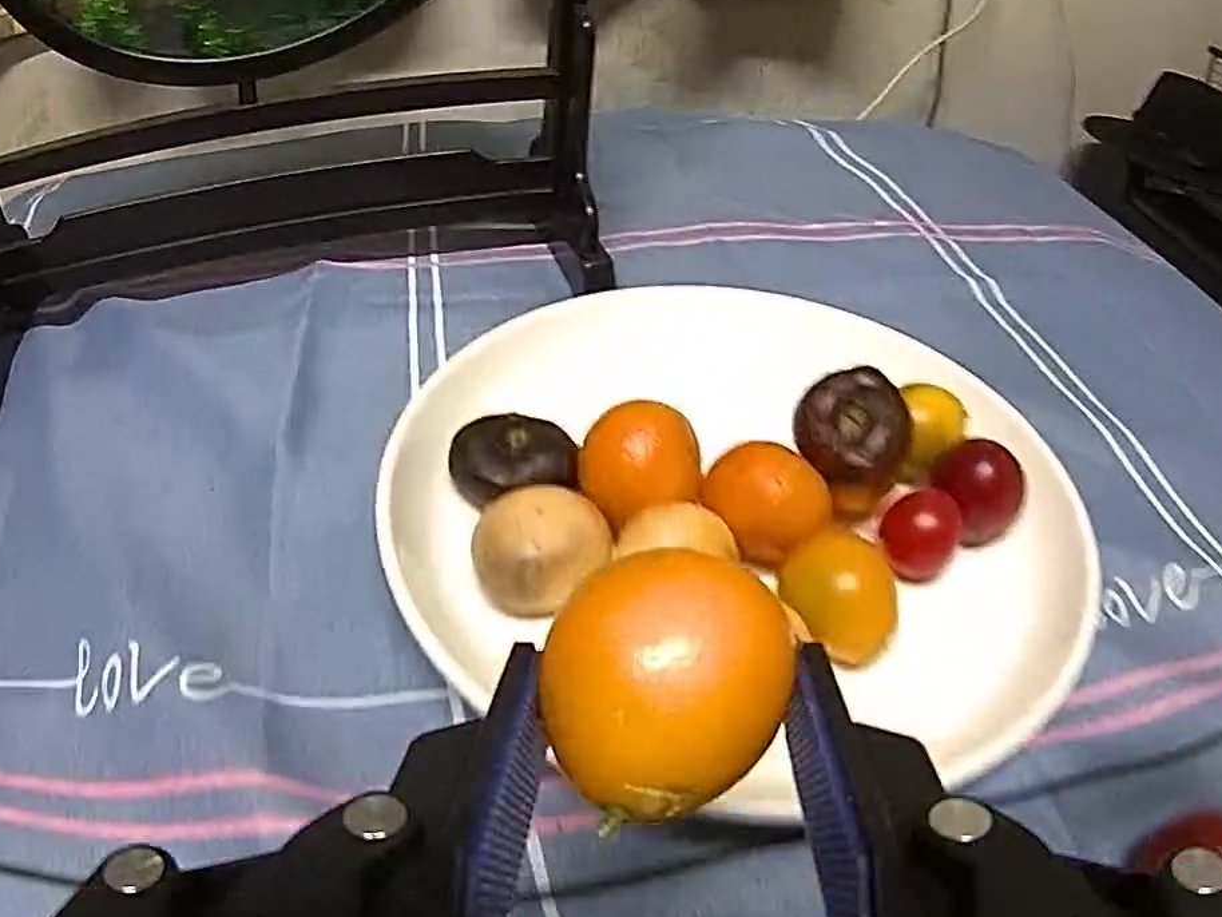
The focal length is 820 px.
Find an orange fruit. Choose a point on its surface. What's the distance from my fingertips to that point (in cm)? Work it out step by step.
Where the fingertips would meet: pixel (661, 667), depth ≈ 13.1 cm
Orange fruit: pixel (666, 670), depth ≈ 10.0 cm
Forward = object depth - fingertip depth = 10.0 - 13.1 = -3.1 cm
Right of the fingertips ≈ 0.1 cm
Down from the fingertips ≈ -0.8 cm
Total distance = √(forward² + right² + down²) = √((-3.1)² + 0.1² + (-0.8)²) = 3.2 cm
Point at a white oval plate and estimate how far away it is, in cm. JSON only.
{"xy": [986, 652], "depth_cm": 26.2}
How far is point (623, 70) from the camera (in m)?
1.024
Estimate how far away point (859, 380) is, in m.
0.276
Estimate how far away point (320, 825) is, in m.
0.075
